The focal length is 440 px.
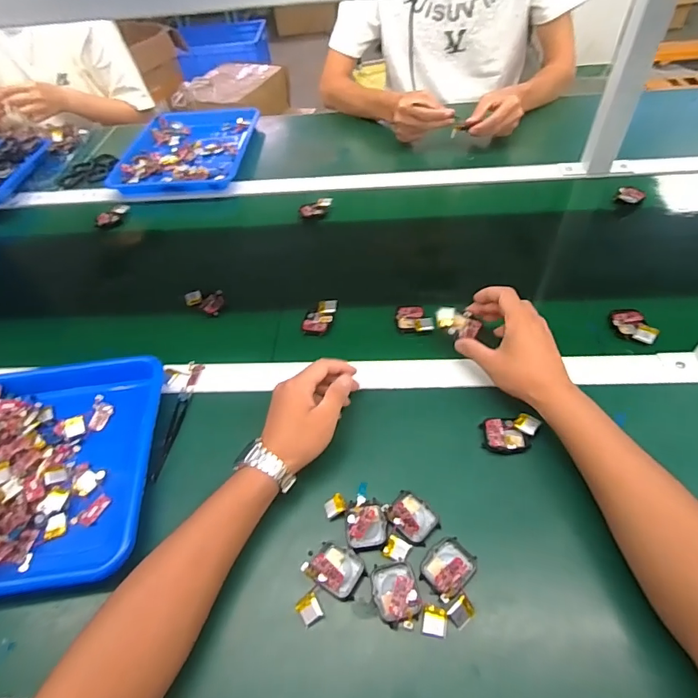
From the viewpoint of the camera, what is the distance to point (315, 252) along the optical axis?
1.58 metres

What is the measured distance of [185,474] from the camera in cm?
49.0

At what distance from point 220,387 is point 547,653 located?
0.43m

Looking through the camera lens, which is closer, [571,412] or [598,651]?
[598,651]

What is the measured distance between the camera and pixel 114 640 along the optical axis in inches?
12.58

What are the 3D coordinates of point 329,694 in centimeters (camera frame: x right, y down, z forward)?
(-1.5, 27.4, 35.1)

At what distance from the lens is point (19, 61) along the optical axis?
102.8cm

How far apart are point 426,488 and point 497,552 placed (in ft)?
0.28

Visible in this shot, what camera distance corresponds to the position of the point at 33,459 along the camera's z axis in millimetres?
469

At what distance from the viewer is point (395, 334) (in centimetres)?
57.1

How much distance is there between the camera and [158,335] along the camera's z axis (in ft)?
5.69

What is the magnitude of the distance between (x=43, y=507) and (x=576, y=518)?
0.51 meters

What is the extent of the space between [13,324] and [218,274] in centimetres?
73.2

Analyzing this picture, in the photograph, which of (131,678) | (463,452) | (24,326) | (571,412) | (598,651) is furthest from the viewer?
(24,326)

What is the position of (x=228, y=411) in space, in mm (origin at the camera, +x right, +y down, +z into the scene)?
(-150, 77, 552)

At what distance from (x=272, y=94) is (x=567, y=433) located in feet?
7.70

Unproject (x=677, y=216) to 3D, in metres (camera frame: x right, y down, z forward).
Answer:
(1.305, -0.527, 1.752)

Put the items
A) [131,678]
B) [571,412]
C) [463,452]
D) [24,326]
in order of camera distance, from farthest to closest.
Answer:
1. [24,326]
2. [463,452]
3. [571,412]
4. [131,678]

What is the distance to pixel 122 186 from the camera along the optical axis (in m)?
0.83

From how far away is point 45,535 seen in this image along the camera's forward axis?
428 mm

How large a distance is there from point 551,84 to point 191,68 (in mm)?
2097

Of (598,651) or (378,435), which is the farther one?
(378,435)

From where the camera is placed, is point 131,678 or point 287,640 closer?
point 131,678
